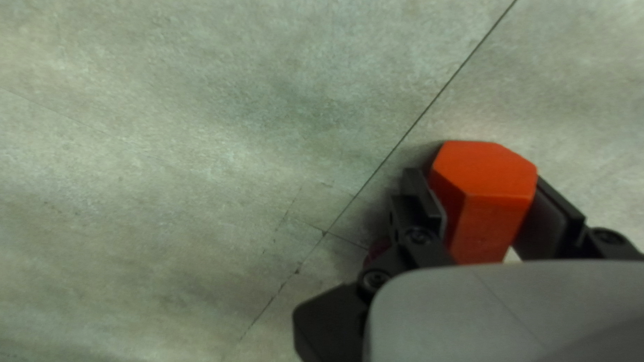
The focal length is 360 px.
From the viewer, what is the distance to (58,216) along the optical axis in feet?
0.674

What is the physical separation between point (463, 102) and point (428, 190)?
0.038m

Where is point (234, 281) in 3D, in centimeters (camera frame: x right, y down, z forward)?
(-5.6, 6.4, 22.9)

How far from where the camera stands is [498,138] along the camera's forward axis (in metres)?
0.150

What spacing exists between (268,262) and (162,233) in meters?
0.063

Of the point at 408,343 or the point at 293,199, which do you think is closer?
the point at 408,343

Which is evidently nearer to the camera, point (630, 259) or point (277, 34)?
point (630, 259)

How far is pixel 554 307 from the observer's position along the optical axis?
7.1cm

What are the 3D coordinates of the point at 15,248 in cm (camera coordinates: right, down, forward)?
(-19.5, 4.2, 22.8)

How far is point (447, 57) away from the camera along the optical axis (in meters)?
0.131

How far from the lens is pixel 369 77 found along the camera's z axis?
13.9cm

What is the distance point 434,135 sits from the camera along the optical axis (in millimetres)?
152

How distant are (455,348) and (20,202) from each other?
0.238m

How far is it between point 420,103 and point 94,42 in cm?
13.0

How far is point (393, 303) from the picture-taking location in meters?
0.075

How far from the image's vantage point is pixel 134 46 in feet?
0.457

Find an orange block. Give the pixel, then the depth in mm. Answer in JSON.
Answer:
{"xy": [483, 171], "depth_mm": 136}

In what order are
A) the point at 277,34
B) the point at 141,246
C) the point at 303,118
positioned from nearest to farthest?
the point at 277,34 → the point at 303,118 → the point at 141,246
